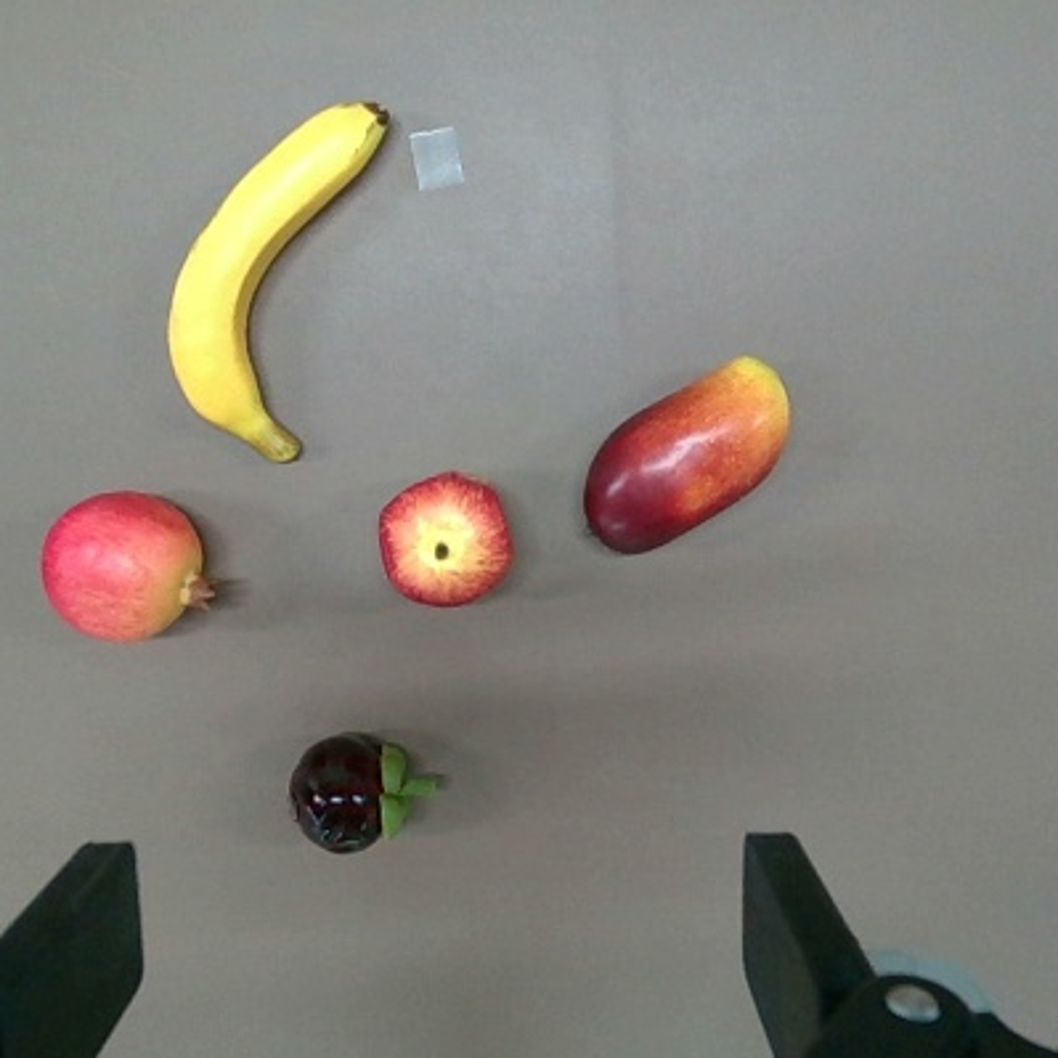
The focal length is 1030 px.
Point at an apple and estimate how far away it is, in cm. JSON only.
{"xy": [446, 552], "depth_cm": 50.3}
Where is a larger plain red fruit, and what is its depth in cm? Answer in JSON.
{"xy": [123, 555], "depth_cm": 50.6}
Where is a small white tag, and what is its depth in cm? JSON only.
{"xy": [436, 155], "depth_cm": 53.8}
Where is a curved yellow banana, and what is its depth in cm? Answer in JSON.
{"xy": [330, 149], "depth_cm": 51.3}
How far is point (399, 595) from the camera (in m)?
0.569
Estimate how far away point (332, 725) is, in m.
0.580
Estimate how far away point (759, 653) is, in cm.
56.7
